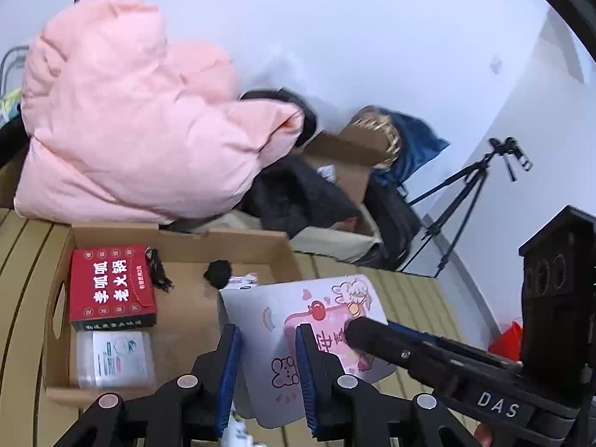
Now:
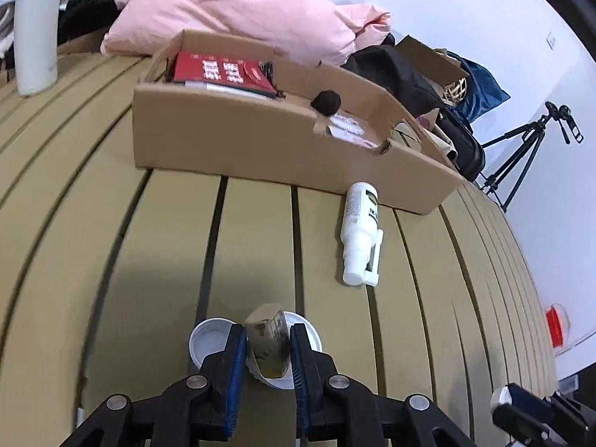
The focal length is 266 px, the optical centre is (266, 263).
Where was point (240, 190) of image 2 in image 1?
hidden
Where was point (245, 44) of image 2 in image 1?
[130, 230]
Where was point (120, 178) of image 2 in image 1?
[64, 418]
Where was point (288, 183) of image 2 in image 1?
hidden
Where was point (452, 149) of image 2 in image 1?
[376, 241]
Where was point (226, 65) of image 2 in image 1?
[115, 265]
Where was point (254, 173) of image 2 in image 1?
hidden
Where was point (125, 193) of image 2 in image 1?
hidden
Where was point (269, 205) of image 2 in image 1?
hidden
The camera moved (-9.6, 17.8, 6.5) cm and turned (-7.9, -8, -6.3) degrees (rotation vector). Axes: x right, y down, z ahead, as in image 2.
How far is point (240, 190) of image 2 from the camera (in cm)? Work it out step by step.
In image 1: hidden, so can't triangulate
Depth by eye ≈ 19.6 cm
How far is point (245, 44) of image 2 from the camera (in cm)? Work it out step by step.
In image 1: (130, 230)
Lens distortion: too large to triangulate
Depth by eye ≈ 25.0 cm
